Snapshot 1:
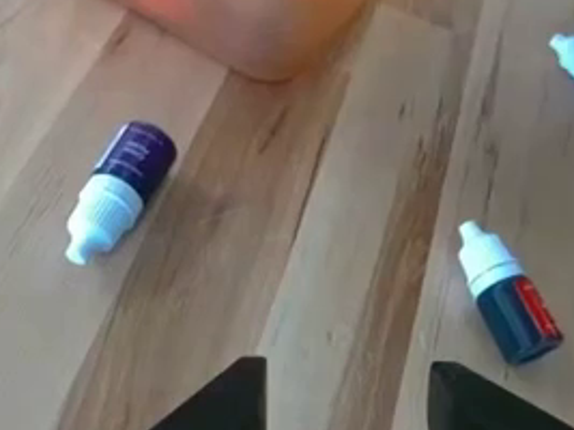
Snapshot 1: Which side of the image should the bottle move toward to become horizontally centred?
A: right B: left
A
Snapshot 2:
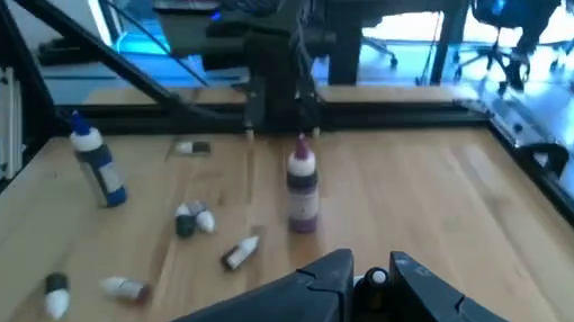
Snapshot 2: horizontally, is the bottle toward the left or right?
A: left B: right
A
